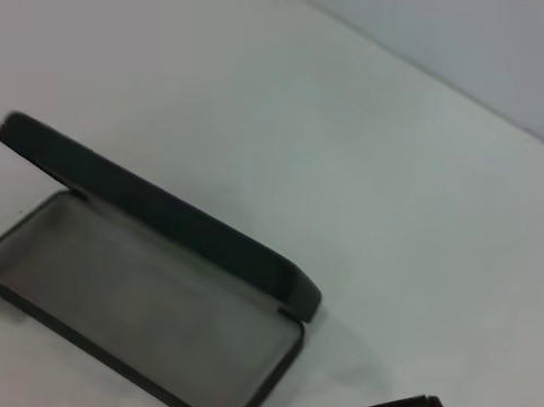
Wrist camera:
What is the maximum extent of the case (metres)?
0.157
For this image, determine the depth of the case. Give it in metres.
0.328
